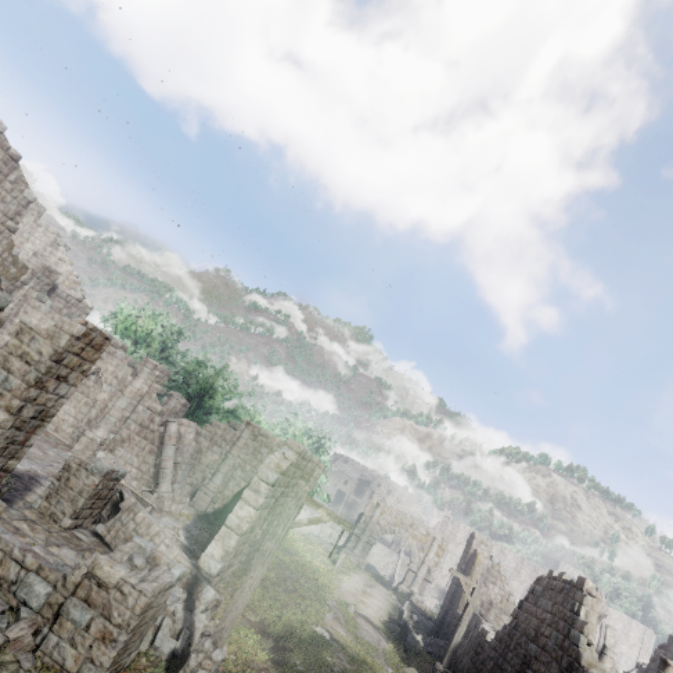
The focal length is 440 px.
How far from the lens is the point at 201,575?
528 inches

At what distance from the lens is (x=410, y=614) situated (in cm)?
2966

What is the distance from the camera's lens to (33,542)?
37.5 ft

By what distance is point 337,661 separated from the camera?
48.7 ft

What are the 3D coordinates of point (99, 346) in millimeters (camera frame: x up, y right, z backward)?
(-296, -5809, -10815)

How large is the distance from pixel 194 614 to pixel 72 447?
50.9 feet

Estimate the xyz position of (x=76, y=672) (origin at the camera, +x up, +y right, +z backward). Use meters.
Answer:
(-6.01, -4.63, -7.62)

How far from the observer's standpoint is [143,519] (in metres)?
13.8

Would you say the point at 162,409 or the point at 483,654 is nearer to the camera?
the point at 483,654

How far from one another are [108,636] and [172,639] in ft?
9.69

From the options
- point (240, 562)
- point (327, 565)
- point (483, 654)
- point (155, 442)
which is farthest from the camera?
point (327, 565)

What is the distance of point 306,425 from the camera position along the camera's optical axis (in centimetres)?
3495

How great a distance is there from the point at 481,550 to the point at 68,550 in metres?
26.0

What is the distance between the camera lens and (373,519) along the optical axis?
39367mm

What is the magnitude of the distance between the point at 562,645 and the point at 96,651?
14.8 meters

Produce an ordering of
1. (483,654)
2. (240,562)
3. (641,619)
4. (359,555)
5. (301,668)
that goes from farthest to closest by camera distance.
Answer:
(641,619)
(359,555)
(483,654)
(240,562)
(301,668)

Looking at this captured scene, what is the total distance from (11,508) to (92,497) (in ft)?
6.67

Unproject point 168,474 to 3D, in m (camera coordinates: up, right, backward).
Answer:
(-7.13, -8.60, -22.33)

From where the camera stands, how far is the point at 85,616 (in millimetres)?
7888

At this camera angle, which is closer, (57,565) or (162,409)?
(57,565)

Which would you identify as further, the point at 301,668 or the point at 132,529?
the point at 132,529

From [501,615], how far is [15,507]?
28.8 meters

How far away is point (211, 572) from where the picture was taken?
14.0 metres
